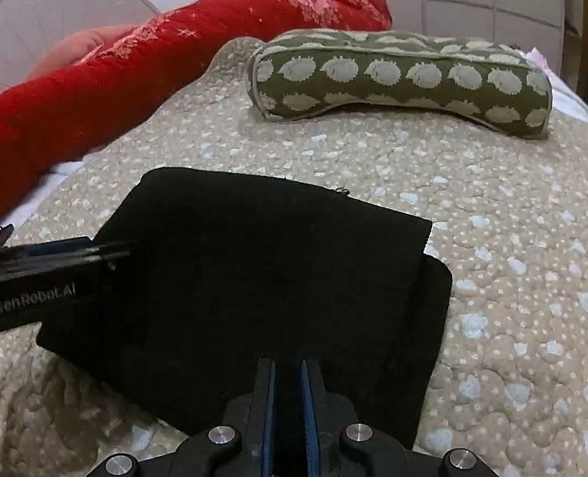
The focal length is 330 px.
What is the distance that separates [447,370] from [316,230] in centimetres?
9.4

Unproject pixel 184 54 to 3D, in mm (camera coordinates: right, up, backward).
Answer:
(-193, 345, -518)

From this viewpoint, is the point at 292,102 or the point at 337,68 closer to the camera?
the point at 337,68

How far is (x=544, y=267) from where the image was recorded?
0.586 ft

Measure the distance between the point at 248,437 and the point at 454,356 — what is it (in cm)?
11.9

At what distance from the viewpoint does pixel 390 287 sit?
0.138 m

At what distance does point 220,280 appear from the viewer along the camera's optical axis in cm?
15.7

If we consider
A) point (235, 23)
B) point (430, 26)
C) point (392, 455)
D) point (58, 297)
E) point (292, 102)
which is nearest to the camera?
point (392, 455)

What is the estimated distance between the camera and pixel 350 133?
0.359 meters

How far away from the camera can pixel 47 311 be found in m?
0.092

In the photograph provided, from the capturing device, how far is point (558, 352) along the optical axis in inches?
5.15

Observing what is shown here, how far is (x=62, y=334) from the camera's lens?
0.489ft

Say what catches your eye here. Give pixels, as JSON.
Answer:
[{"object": "white fan", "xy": [59, 19]}]

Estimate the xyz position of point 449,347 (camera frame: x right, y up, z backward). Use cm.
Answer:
(8.1, -5.3, -15.0)

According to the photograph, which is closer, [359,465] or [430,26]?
[359,465]

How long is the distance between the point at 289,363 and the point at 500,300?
0.428ft

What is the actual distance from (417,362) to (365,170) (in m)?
0.196

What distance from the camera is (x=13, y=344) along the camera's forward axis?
0.591 ft
